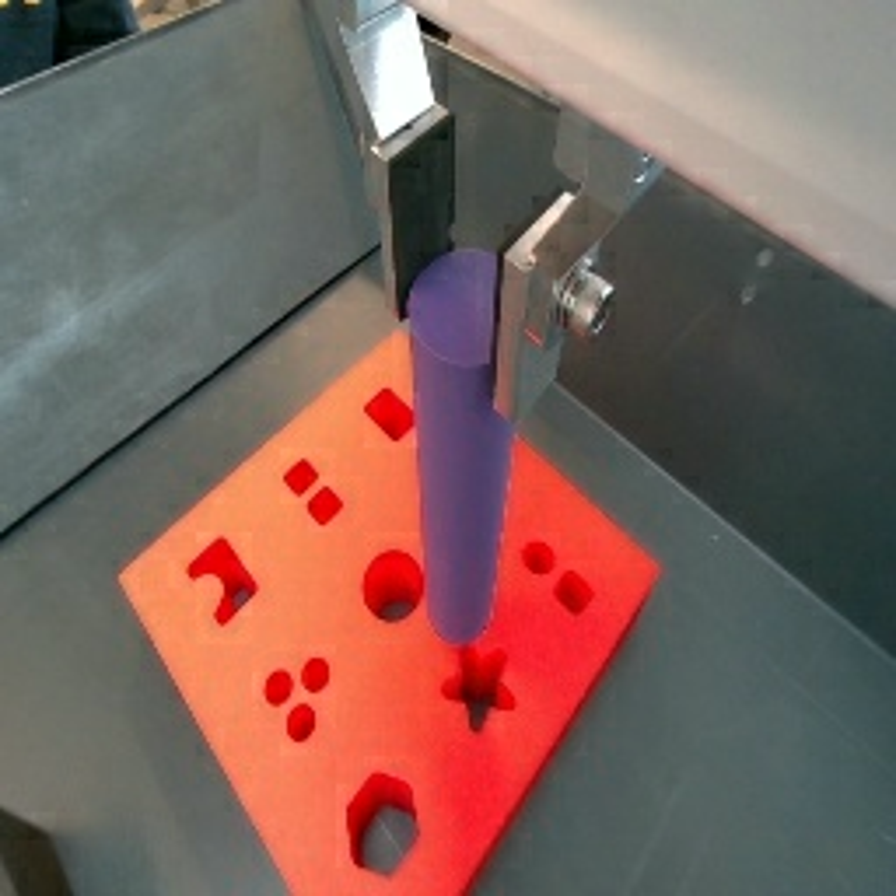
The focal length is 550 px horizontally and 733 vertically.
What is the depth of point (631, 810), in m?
0.304
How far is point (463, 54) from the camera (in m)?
0.442
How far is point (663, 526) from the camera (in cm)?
39.2
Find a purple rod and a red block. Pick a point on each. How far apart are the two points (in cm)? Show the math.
Purple rod: pixel (463, 439), depth: about 15.7 cm
Red block: pixel (323, 691), depth: about 28.6 cm
Difference in the image plane: about 11.9 cm
Depth difference = 28.6 - 15.7 = 12.9 cm
Distance = sqrt(difference in the image plane^2 + depth difference^2) = sqrt(11.9^2 + 12.9^2) = 17.6 cm
